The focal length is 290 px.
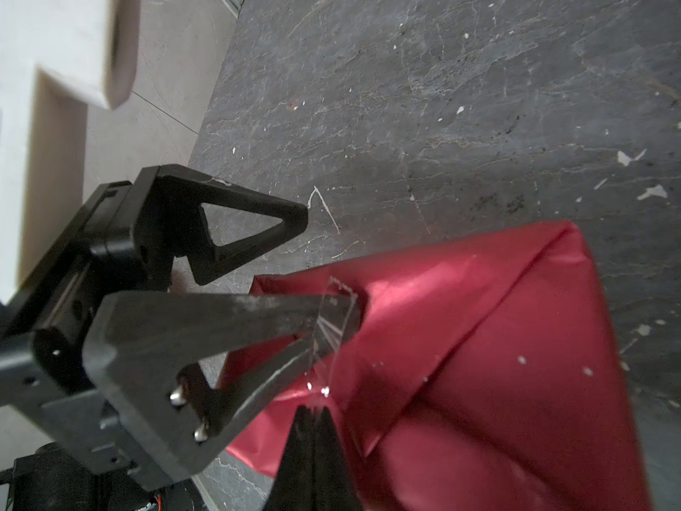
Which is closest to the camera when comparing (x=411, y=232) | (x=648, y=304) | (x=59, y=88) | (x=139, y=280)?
(x=59, y=88)

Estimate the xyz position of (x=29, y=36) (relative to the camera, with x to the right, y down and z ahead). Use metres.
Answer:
(-0.069, -0.046, 0.057)

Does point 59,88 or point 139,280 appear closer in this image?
point 59,88

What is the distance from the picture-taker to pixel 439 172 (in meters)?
0.249

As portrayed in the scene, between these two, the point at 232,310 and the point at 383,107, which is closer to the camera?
the point at 232,310

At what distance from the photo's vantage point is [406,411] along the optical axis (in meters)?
0.087

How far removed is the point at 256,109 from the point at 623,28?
0.394m

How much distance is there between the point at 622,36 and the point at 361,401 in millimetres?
273

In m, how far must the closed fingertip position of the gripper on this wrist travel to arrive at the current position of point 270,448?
0.035

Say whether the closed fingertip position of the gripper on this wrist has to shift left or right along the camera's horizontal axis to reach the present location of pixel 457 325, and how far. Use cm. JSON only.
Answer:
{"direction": "right", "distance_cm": 4.4}

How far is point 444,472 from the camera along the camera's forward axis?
0.077 meters

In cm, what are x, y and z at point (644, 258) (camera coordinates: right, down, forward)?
(16.6, 0.1, 17.4)

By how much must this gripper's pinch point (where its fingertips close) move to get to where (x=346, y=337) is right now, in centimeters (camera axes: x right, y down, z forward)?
(1.1, -2.3, 1.0)

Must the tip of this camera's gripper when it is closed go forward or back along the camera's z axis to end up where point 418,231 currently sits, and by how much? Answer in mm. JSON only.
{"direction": "forward", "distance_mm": 153}

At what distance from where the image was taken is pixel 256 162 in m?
0.401

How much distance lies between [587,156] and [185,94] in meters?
0.664

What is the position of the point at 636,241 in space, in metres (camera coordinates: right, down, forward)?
(0.165, -0.007, 0.177)

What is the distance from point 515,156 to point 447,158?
0.048m

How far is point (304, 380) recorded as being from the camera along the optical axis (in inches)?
4.38

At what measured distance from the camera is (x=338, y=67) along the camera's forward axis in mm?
350

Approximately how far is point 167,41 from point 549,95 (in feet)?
2.108

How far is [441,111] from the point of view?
0.857 feet

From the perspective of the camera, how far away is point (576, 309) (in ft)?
0.254

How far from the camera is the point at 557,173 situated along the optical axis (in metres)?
0.204

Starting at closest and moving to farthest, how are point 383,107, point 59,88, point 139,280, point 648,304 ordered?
point 59,88 < point 139,280 < point 648,304 < point 383,107

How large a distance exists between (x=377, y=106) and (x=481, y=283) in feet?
0.860

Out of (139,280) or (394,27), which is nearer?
(139,280)
